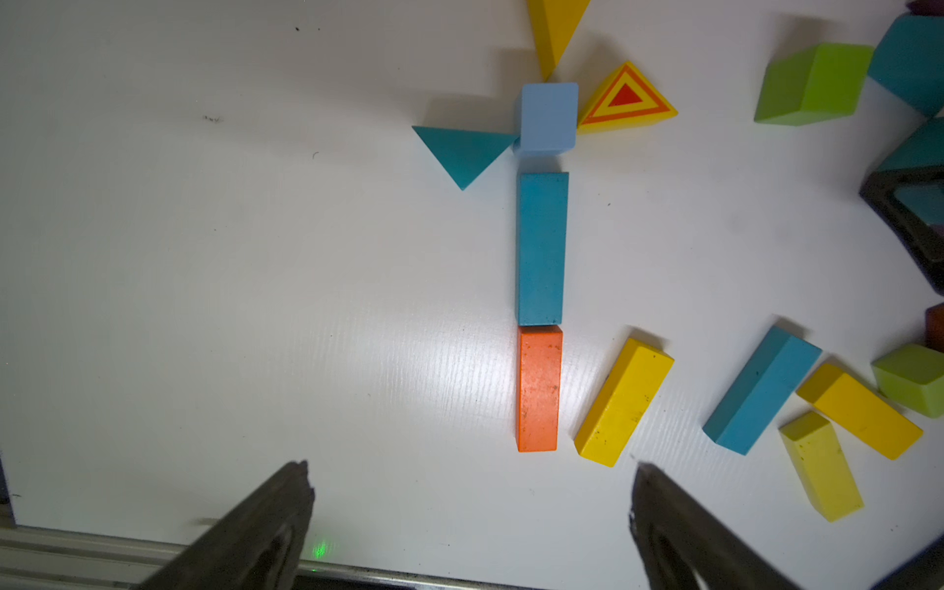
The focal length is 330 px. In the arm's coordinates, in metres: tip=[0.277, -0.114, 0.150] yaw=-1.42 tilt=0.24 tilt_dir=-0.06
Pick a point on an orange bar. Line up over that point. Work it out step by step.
Orange bar: pixel (539, 339)
Spot straight below the gripper: (461, 320)
Gap right in the image ≈ 0.052 m
Gap up in the image ≈ -0.009 m
Image right, in the arm's axes = (cos(yaw), sin(yaw)) = (cos(-1.42), sin(-1.42)) = (0.150, -0.989)
Image up, in the arm's axes = (-sin(yaw), cos(yaw)) = (0.989, 0.150)
Move = gap right × image right + gap up × image up = 0.052 × (0.150, -0.989) + (-0.009) × (0.989, 0.150) = (-0.001, -0.053) m
Goal = tip + move = (0.277, -0.114) + (-0.001, -0.053) = (0.276, -0.167) m
Length of the move = √((-0.001)² + (-0.053)²) = 0.053 m
Lined up before moving (within 0.02 m)? 0.053 ≥ 0.02, so no
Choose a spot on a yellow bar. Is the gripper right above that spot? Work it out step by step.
Yellow bar: pixel (640, 369)
Spot straight below the gripper: (461, 320)
Gap right in the image ≈ 0.125 m
Gap up in the image ≈ -0.032 m
Image right, in the arm's axes = (cos(yaw), sin(yaw)) = (cos(-1.42), sin(-1.42)) = (0.150, -0.989)
Image up, in the arm's axes = (-sin(yaw), cos(yaw)) = (0.989, 0.150)
Move = gap right × image right + gap up × image up = 0.125 × (0.150, -0.989) + (-0.032) × (0.989, 0.150) = (-0.013, -0.128) m
Goal = tip + move = (0.277, -0.114) + (-0.013, -0.128) = (0.264, -0.242) m
Length of the move = √((-0.013)² + (-0.128)²) = 0.129 m
Lined up (within 0.02 m)? 0.129 ≥ 0.02, so no
